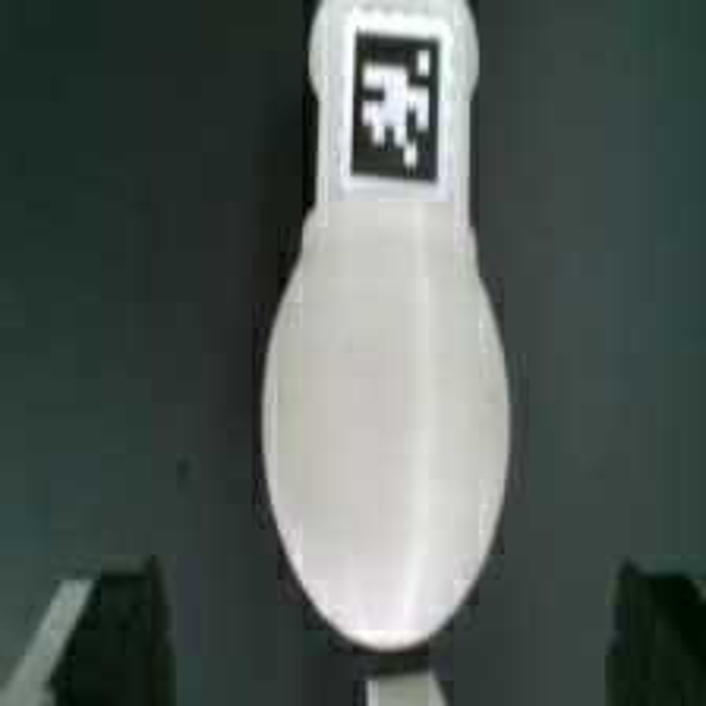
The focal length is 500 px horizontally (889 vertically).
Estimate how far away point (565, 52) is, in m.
0.16
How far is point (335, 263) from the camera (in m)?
0.11
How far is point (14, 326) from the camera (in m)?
0.15
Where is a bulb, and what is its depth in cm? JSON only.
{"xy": [386, 420], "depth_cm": 10.0}
